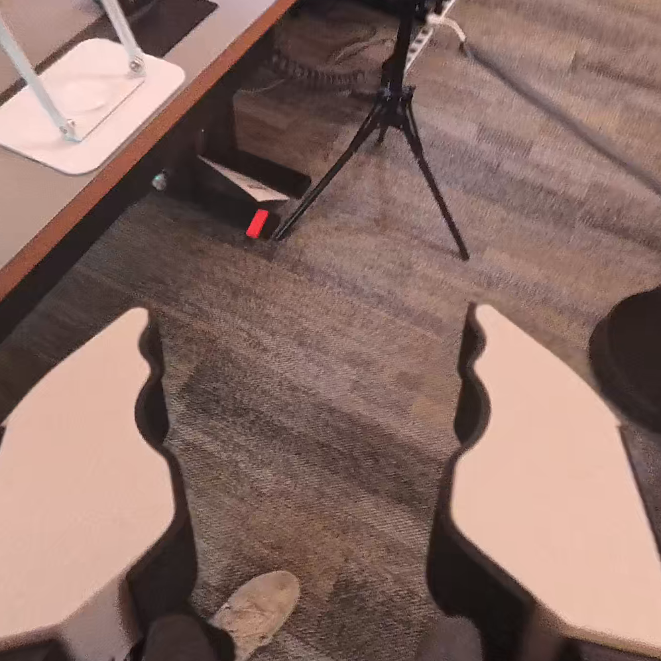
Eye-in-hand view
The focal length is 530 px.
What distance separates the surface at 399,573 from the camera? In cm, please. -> Roughly 106.7 cm.
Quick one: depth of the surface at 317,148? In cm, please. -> Roughly 169.8 cm.
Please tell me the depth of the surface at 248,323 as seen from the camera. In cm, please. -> Roughly 134.9 cm.
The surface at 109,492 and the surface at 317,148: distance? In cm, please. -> Roughly 172.9 cm.
